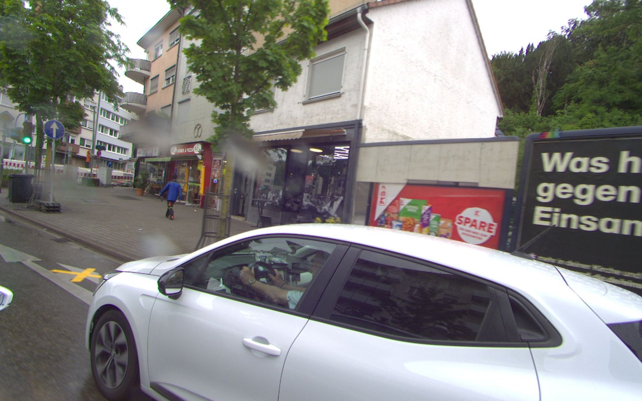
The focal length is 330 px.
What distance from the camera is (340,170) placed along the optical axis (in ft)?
56.1

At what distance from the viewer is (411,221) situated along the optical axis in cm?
836

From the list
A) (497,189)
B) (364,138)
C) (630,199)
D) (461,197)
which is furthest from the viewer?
(364,138)

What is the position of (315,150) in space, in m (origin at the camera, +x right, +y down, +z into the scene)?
(-0.25, -2.20, 12.72)

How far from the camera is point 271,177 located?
44.6 ft

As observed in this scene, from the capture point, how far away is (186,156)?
2034 centimetres

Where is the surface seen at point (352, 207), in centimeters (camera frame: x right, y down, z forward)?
(91, -5, 1003)

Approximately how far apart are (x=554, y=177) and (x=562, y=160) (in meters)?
0.34

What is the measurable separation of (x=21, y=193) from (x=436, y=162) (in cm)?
1476

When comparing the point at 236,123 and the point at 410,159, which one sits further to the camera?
the point at 410,159

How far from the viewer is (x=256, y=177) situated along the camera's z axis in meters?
14.3

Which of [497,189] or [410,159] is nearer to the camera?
[497,189]

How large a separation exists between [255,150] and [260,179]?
4.34 feet

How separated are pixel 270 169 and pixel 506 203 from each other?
10344mm

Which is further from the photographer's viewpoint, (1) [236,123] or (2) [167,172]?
(2) [167,172]

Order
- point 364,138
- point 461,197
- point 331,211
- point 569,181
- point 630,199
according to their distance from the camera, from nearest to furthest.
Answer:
point 630,199, point 569,181, point 461,197, point 364,138, point 331,211

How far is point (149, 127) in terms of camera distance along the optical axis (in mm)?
22107

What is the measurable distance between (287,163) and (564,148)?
8.89 metres

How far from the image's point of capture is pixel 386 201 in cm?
904

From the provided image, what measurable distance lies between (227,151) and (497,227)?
5772 millimetres

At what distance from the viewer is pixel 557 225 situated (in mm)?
5944

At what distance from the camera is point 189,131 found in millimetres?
19878

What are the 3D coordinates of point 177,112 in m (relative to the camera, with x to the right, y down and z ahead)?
(-9.59, -6.21, 21.83)
